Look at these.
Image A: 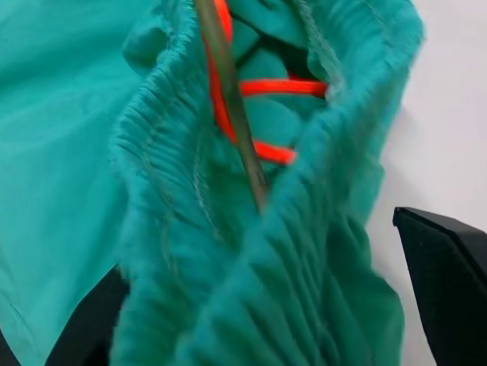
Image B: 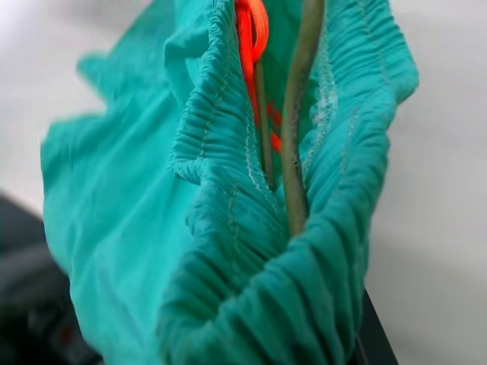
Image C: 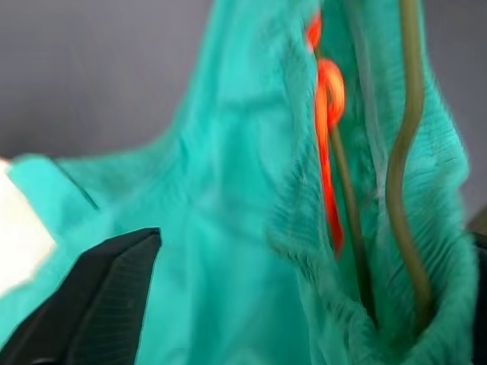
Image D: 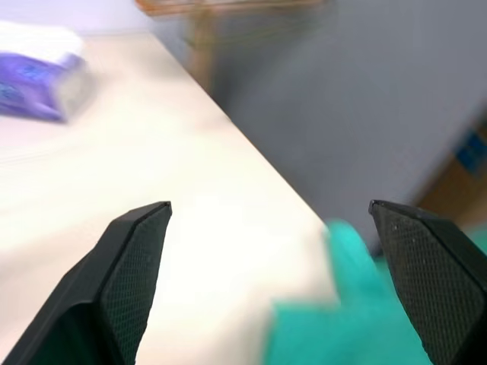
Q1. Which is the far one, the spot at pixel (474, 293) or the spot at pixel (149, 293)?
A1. spot at pixel (149, 293)

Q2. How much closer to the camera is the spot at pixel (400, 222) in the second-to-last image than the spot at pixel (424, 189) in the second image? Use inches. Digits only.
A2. 5.0

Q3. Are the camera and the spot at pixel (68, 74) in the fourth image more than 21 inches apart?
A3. No

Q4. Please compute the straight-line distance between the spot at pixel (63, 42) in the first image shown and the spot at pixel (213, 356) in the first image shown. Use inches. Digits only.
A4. 5.0

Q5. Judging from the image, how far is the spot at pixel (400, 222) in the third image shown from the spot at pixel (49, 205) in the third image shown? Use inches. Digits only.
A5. 9.5

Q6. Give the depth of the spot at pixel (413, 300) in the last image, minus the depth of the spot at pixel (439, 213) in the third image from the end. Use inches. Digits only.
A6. -4.7

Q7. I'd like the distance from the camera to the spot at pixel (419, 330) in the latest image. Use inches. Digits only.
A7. 3.0

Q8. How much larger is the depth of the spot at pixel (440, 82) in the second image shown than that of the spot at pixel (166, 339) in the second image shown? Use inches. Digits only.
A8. 6.5

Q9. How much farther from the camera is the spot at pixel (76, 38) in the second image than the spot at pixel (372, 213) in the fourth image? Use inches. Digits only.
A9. 8.5

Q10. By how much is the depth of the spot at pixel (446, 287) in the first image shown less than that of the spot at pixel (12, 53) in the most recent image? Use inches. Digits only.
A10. 11.2

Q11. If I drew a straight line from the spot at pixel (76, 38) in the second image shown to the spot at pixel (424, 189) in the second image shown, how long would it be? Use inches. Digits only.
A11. 14.3

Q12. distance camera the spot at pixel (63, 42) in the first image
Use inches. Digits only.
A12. 5.7

